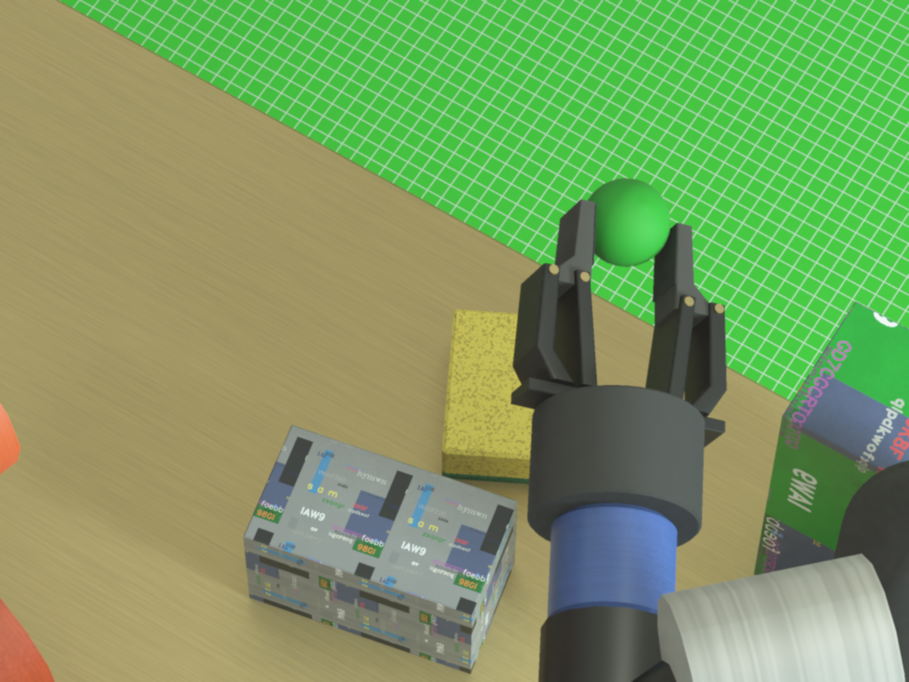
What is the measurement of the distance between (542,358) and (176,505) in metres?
0.443

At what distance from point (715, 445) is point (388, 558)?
0.714 feet

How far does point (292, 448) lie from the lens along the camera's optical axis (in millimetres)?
2032

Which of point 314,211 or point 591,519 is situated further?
point 314,211

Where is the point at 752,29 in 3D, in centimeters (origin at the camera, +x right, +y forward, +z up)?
(22.4, 296.8, 23.5)

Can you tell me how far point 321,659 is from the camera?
2.065 meters

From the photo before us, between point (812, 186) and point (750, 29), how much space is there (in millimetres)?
142

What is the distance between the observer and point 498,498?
6.626 feet

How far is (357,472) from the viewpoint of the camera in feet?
6.647

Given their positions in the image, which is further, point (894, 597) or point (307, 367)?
point (307, 367)

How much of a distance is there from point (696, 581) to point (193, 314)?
1.030 feet

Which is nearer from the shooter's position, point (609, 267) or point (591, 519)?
point (591, 519)

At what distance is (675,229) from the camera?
5.799 feet

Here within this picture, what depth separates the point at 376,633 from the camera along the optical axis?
6.753 feet

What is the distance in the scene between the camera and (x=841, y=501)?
1.957 meters

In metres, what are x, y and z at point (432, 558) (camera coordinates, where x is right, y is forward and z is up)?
(-0.011, 2.004, -0.110)

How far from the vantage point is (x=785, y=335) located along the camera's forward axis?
112.20 inches
